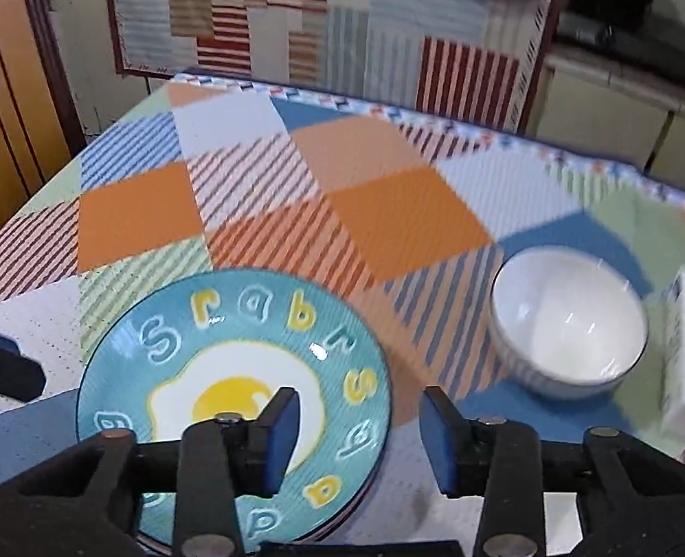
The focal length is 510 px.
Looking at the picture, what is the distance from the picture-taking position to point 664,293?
40.6 centimetres

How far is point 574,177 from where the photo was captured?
51.8 centimetres

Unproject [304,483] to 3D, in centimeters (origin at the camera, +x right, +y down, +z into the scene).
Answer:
(-2.3, 11.8, 28.0)

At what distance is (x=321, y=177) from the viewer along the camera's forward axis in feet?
1.66

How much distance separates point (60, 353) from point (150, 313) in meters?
0.10

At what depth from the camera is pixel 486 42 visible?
1.12m

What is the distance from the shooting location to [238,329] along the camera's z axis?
0.35 m

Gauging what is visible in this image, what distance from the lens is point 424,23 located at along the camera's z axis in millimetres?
1144

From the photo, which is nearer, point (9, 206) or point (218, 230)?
point (218, 230)

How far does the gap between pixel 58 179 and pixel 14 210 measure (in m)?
0.21

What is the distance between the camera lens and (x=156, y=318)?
34.2 centimetres

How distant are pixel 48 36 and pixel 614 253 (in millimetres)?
758

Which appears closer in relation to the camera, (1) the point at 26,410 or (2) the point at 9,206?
(1) the point at 26,410

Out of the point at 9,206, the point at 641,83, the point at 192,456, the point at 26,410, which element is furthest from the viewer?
the point at 641,83

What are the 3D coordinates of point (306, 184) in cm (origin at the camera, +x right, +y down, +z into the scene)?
(-3.5, -9.2, 49.8)

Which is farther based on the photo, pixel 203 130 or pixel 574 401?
pixel 203 130

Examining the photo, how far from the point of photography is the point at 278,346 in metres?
0.34

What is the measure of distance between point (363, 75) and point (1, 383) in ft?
4.32

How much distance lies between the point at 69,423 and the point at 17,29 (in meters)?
0.56

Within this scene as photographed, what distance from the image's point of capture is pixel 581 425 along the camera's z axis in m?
0.33

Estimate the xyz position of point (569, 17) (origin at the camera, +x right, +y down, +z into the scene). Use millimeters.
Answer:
(552, -647, 1058)

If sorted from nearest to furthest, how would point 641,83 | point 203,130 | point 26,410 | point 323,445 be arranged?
1. point 323,445
2. point 26,410
3. point 203,130
4. point 641,83

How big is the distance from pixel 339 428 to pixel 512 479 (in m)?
0.24
